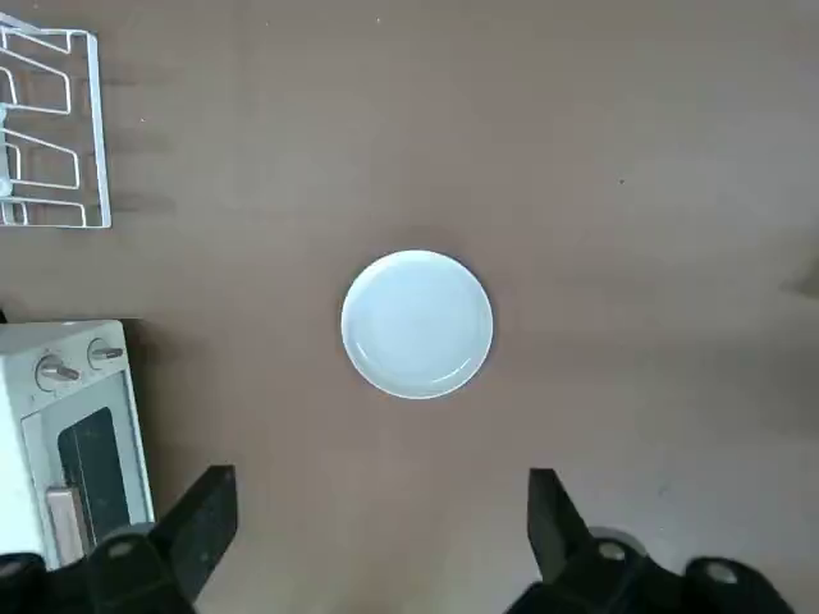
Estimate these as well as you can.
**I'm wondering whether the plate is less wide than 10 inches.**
Yes

